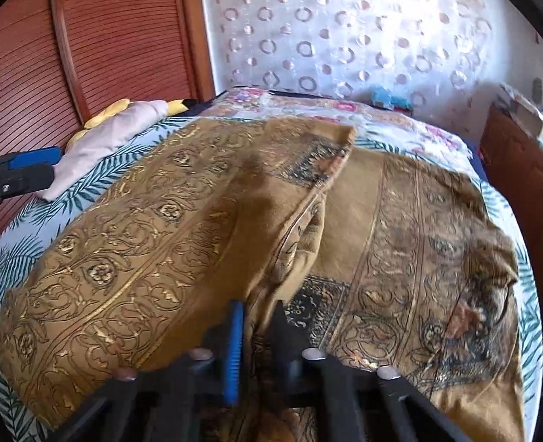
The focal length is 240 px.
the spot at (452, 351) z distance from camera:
10.1 centimeters.
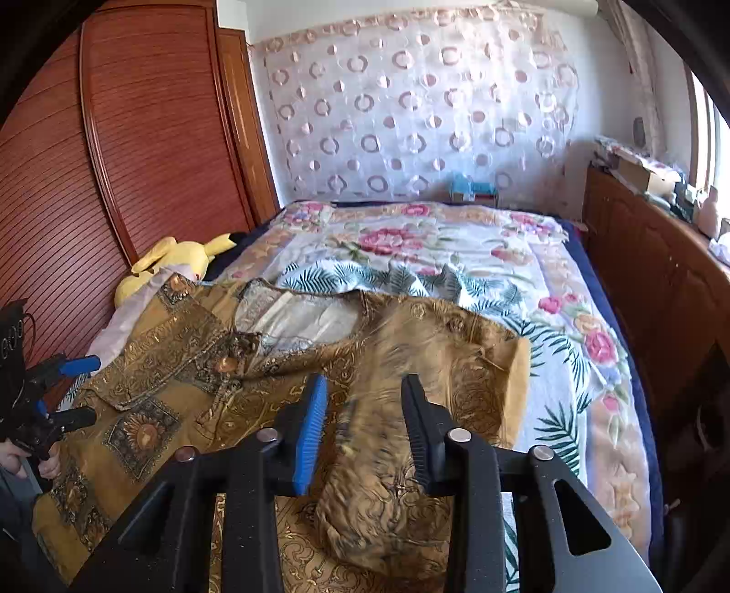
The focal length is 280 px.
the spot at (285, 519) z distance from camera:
15.7 centimeters.
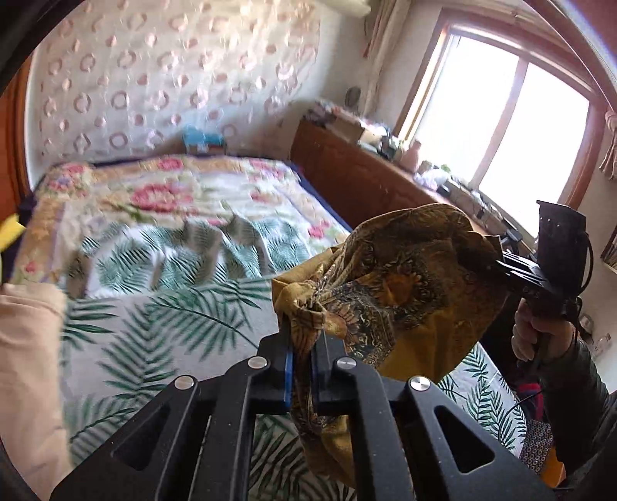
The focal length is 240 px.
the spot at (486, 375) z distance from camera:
27.0 centimeters.
